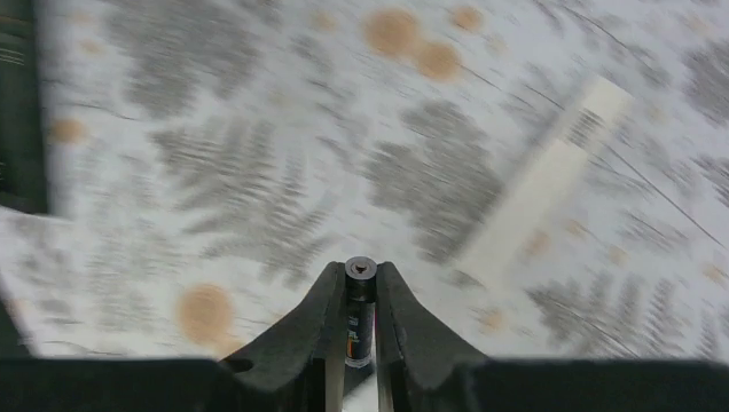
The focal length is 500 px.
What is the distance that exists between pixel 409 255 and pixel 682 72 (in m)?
0.225

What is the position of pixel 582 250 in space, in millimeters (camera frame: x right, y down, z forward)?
(141, 29, 320)

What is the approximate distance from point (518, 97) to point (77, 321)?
34.5 centimetres

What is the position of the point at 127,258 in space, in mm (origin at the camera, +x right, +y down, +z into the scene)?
(-167, 37, 348)

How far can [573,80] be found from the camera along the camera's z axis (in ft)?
1.125

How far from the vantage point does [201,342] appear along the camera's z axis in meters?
0.332

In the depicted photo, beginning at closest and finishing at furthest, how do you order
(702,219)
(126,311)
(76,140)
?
(702,219) < (126,311) < (76,140)

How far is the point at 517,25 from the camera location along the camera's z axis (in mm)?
355

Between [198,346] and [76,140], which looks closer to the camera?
[198,346]

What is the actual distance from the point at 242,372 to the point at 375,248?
26.5 centimetres

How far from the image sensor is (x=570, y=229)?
12.74 inches

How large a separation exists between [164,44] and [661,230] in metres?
0.377

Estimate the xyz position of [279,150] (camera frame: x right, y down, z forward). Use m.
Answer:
(-0.061, -0.039, 0.353)

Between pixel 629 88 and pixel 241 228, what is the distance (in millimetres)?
284

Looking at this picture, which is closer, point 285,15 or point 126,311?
point 126,311

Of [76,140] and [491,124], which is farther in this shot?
[76,140]

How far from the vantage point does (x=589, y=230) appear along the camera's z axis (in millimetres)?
322

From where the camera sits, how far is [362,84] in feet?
1.170

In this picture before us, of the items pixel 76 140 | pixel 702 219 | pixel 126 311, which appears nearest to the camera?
pixel 702 219

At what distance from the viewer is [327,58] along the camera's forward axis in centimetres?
36.3

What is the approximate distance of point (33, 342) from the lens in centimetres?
34.2

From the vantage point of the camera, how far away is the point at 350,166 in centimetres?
34.6

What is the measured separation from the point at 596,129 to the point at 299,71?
0.206 metres
